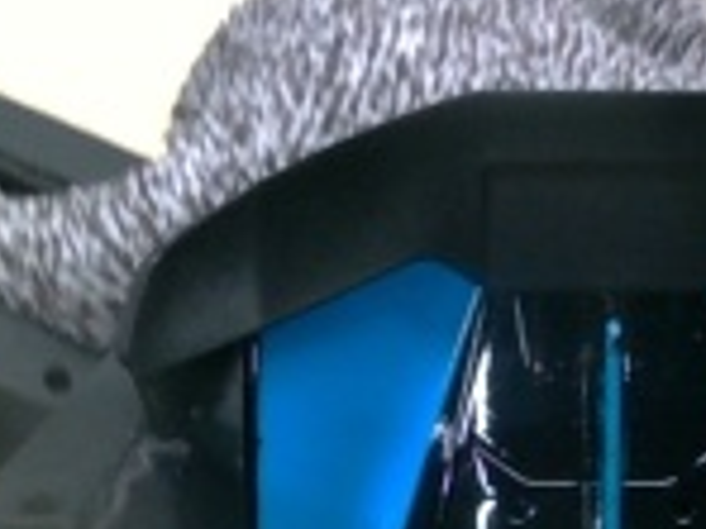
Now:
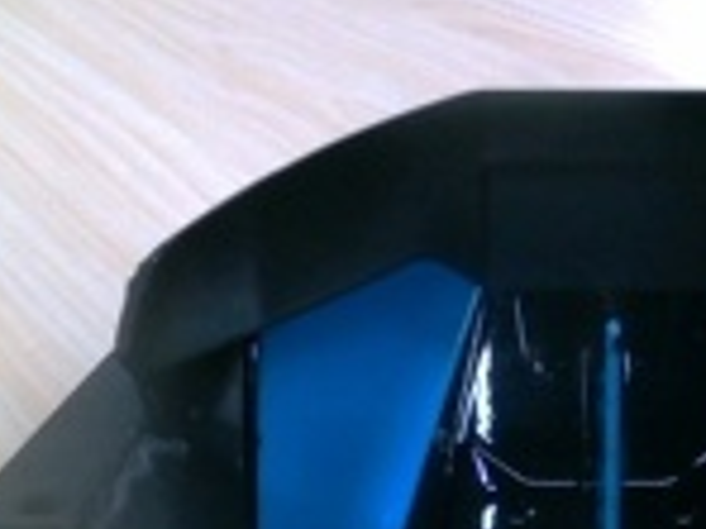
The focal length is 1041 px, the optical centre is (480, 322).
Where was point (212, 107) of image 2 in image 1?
out of view
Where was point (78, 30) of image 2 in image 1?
out of view
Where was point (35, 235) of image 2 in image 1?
[52, 97]
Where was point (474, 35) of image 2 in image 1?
out of view
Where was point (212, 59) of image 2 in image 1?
out of view
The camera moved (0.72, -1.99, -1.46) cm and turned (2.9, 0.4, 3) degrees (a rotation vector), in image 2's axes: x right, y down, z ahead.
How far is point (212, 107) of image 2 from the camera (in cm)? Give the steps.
Match in image 1: out of view, so can't triangulate
Depth by eye: about 39.9 cm
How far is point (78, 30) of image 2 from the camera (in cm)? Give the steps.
Match in image 1: out of view, so can't triangulate
Depth by eye: about 45.1 cm
